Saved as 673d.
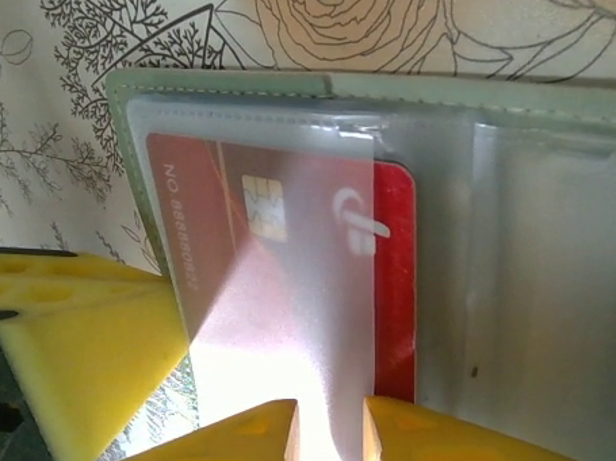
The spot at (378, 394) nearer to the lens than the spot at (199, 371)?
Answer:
Yes.
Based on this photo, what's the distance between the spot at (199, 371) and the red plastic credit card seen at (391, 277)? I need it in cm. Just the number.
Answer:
6.7
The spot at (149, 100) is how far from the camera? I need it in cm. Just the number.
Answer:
10.1
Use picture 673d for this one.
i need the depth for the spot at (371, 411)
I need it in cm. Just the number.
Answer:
8.3
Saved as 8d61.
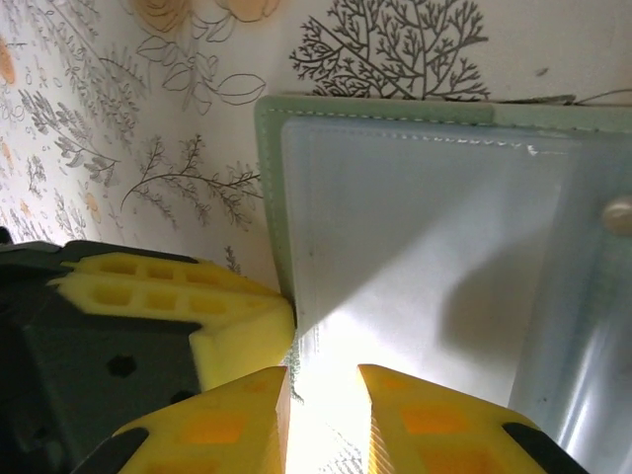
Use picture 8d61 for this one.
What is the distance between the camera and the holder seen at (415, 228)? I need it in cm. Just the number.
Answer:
8.7
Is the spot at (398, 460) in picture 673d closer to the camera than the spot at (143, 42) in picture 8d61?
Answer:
Yes.
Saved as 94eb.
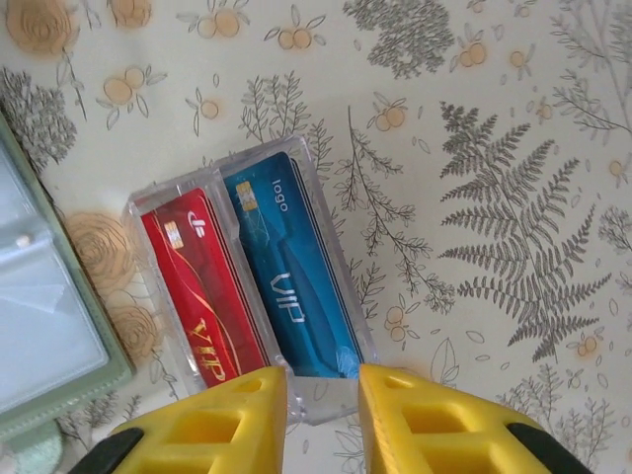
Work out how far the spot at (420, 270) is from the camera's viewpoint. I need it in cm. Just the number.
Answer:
20.8
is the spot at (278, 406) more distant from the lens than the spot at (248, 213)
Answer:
No.
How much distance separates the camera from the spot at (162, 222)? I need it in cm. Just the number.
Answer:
15.2
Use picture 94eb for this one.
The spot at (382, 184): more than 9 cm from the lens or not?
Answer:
Yes.
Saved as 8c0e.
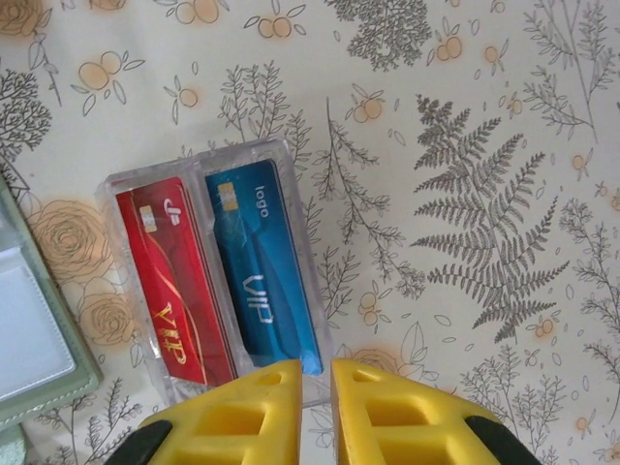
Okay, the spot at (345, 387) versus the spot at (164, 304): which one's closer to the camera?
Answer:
spot at (345, 387)
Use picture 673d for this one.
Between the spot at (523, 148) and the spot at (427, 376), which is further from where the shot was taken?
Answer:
spot at (427, 376)
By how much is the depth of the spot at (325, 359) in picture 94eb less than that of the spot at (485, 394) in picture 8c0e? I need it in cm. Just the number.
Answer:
9.0
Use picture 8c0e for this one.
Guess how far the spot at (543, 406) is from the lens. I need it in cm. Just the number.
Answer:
24.8
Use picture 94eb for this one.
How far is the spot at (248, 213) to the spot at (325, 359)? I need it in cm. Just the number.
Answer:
6.3
